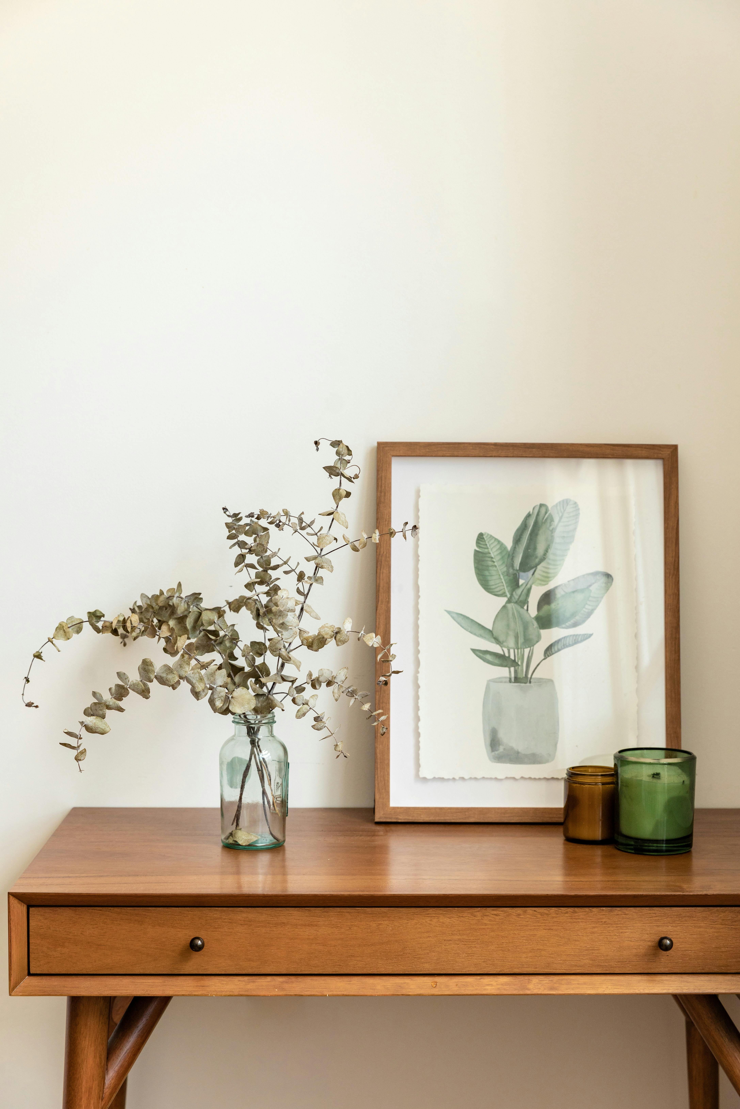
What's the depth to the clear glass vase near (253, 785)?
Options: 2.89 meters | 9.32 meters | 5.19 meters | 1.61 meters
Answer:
1.61 meters
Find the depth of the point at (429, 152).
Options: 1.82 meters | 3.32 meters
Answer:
1.82 meters
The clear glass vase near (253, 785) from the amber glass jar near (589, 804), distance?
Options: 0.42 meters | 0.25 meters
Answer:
0.42 meters
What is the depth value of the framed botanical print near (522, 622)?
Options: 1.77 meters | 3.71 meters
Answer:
1.77 meters
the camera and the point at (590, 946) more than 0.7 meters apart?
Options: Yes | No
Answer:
Yes
